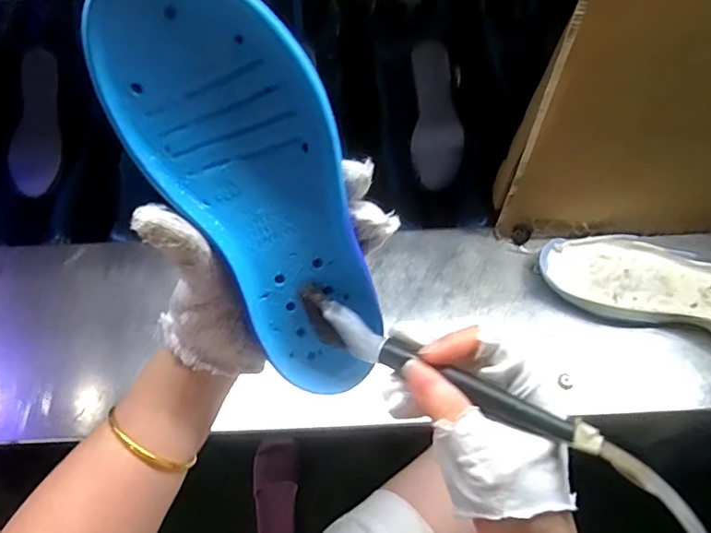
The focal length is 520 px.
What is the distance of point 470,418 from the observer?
0.818 feet

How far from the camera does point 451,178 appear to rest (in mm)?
760

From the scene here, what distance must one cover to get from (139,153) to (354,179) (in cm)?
10.3

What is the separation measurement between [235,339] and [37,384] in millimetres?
407

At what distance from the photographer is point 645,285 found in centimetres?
61.1

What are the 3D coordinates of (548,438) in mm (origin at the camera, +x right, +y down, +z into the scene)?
(93, 83, 257)

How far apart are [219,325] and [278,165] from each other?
0.310 feet

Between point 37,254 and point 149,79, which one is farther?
point 37,254

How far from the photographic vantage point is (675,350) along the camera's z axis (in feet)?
1.96

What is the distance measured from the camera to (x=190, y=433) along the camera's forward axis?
1.063 feet

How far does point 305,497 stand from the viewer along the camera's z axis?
3.765 feet

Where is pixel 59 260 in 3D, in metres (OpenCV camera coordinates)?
(-0.369, -0.007, 0.639)

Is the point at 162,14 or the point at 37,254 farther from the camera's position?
the point at 37,254

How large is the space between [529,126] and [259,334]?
0.36 meters

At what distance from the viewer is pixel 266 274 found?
28.2 cm

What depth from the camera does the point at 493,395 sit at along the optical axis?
262 mm

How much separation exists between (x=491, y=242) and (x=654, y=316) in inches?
7.62

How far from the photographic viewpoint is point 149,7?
0.20 m

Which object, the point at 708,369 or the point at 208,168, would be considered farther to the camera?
the point at 708,369

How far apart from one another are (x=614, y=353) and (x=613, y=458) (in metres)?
0.39

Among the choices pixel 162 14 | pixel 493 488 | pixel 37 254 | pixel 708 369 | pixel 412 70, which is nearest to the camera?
pixel 162 14

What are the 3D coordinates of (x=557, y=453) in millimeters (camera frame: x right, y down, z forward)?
(97, 90, 256)

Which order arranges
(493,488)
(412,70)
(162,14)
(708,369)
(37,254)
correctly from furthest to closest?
(412,70) → (37,254) → (708,369) → (493,488) → (162,14)
